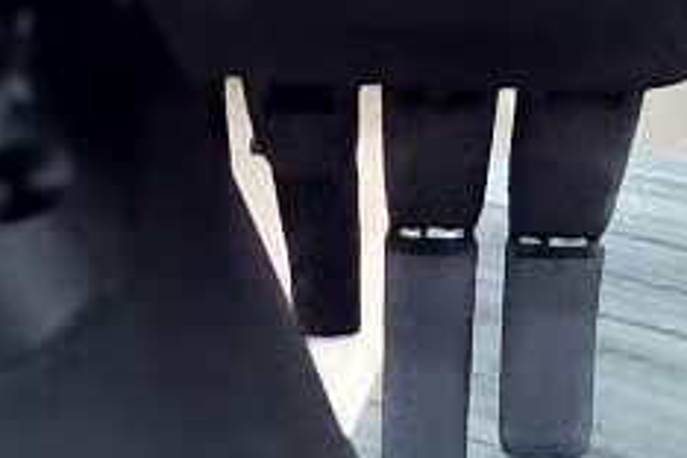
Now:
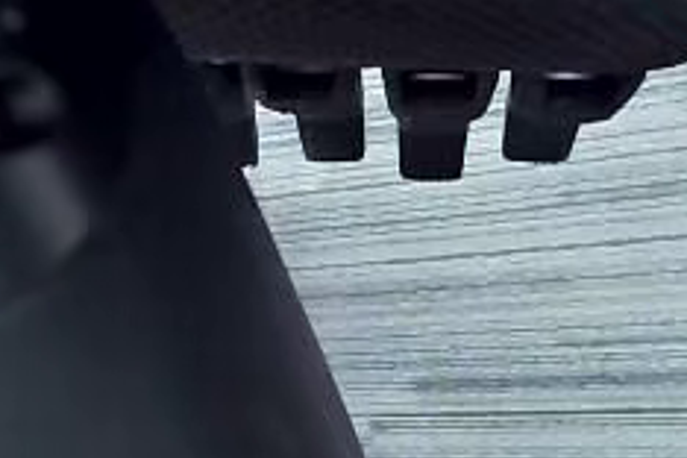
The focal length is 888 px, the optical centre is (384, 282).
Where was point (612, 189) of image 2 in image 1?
out of view
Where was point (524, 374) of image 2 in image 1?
out of view
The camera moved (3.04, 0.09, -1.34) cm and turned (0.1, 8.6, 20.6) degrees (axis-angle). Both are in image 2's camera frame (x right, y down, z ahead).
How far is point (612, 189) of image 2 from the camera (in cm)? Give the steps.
Same point in image 1: out of view, so can't triangulate
Estimated depth ≈ 63.8 cm
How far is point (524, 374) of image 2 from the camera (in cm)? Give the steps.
Same point in image 1: out of view, so can't triangulate
Estimated depth ≈ 63.6 cm
